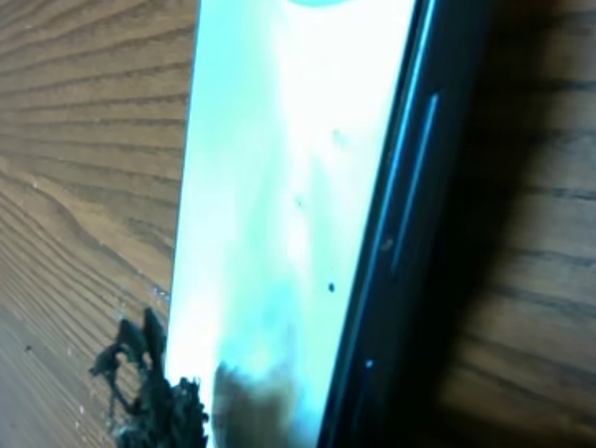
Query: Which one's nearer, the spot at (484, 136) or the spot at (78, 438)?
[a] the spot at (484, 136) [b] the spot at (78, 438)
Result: [a] the spot at (484, 136)
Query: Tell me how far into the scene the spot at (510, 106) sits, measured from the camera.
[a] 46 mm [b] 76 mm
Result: [b] 76 mm
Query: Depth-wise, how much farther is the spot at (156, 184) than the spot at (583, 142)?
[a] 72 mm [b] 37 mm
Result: [a] 72 mm
